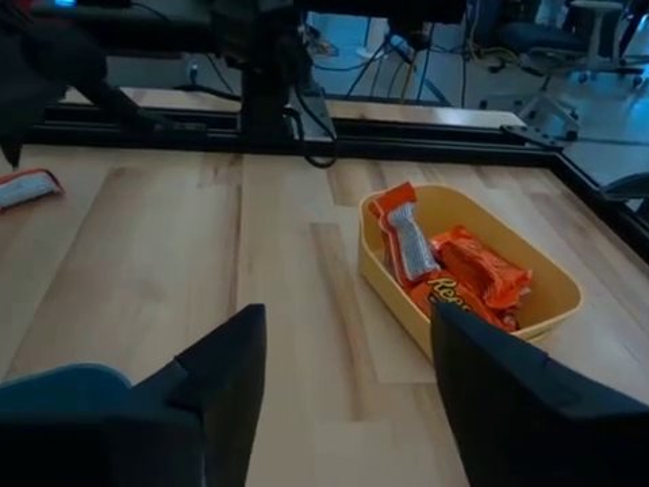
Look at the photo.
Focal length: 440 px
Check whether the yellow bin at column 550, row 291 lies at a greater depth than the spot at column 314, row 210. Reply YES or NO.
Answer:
NO
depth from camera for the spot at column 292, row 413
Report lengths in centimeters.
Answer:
26.2 cm
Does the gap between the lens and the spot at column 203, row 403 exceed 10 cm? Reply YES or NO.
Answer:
NO
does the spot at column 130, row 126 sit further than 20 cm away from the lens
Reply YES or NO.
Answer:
YES
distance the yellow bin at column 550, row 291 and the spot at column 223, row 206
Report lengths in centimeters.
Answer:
28.4 cm
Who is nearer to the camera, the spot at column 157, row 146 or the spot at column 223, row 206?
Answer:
the spot at column 223, row 206
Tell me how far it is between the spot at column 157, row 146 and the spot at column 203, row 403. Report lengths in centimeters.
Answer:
48.1 cm
